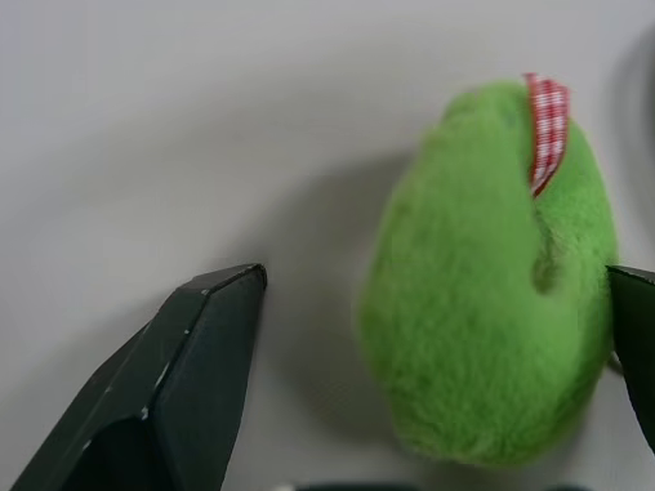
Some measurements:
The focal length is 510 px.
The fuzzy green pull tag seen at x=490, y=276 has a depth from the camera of 2.8 inches.
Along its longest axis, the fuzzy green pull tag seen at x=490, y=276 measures 2.6 inches.
